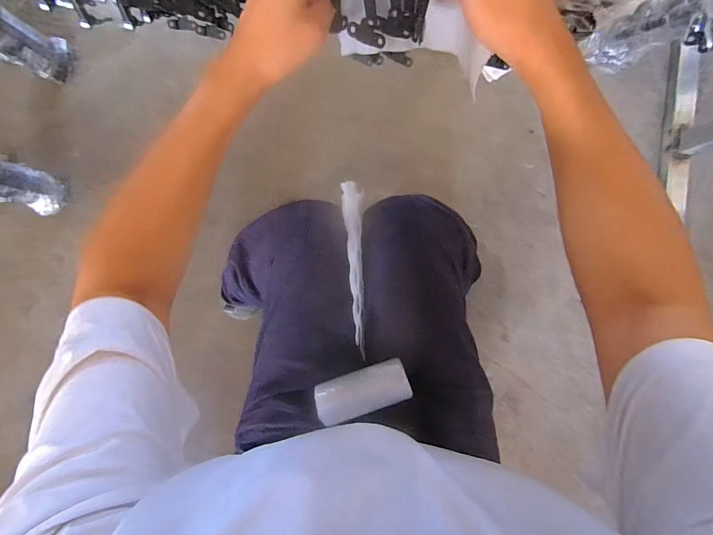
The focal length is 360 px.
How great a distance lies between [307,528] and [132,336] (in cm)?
16.3

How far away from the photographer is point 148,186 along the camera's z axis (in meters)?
0.266

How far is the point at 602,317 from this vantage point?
0.270 meters

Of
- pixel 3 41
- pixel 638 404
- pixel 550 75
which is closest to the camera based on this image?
pixel 638 404

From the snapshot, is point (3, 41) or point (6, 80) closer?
point (3, 41)

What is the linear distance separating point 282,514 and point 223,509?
29 millimetres

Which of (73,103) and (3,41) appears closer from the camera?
(3,41)

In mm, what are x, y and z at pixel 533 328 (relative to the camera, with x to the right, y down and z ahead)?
(400, 138, 807)

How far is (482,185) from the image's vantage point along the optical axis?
82.6 cm

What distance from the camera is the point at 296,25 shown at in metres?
0.246

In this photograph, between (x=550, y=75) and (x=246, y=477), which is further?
(x=550, y=75)

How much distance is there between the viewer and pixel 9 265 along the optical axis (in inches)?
35.11

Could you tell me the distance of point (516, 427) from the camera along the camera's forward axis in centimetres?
77.5

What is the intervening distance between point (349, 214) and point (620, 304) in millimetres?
244

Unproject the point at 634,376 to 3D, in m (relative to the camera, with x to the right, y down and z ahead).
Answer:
(0.174, 0.068, 0.223)

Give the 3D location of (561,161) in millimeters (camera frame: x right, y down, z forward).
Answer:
(153, -80, 266)

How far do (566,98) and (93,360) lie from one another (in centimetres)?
34.6

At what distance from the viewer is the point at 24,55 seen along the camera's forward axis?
717 millimetres

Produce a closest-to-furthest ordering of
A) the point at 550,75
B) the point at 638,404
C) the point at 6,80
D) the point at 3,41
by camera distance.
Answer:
the point at 638,404 → the point at 550,75 → the point at 3,41 → the point at 6,80

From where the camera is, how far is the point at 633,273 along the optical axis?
247 millimetres

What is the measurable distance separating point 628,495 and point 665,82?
1029 millimetres

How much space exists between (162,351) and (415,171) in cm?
70.7

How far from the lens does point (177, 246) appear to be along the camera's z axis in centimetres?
29.3
